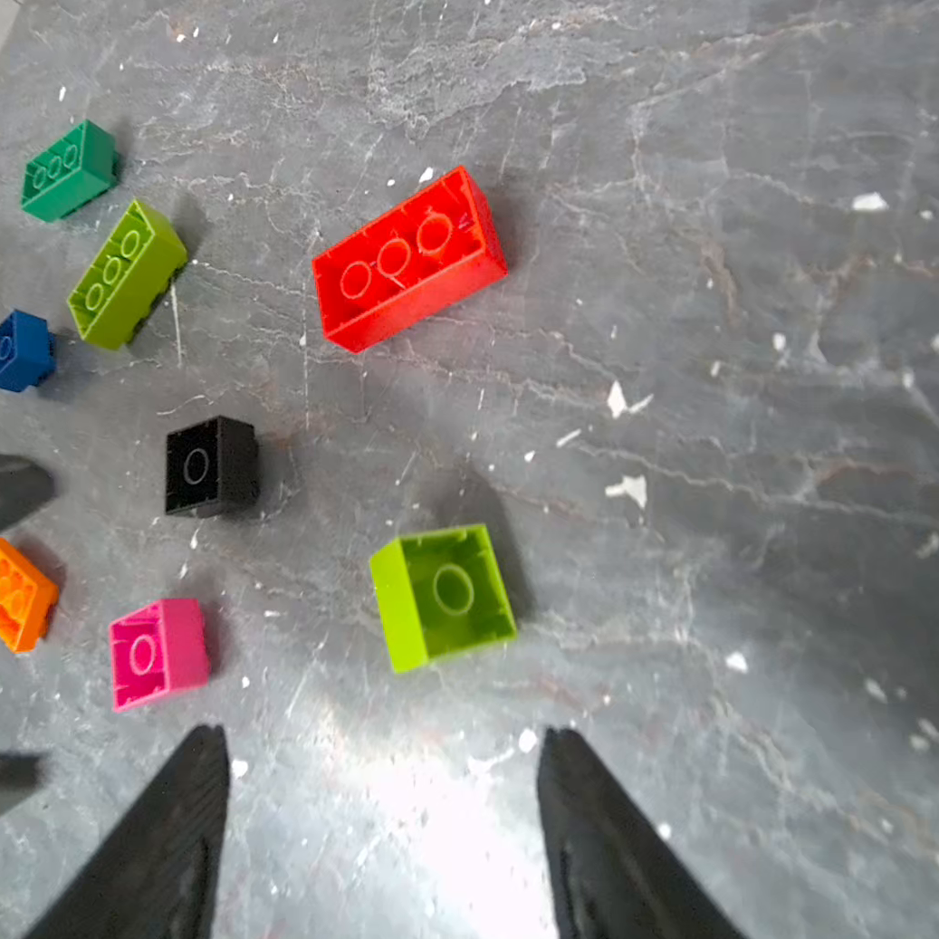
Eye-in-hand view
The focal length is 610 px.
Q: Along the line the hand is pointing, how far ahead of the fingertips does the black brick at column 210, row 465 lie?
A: 137 millimeters
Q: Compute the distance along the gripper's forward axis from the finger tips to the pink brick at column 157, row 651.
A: 105 millimeters
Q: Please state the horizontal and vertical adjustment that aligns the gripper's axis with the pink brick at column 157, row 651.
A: 91 millimeters to the left, then 92 millimeters down
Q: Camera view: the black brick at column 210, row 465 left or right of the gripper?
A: Left
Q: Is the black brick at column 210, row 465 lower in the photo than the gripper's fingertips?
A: No
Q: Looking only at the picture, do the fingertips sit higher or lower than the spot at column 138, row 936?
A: Higher
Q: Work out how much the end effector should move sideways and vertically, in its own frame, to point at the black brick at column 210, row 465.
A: 72 millimeters to the left, then 35 millimeters down
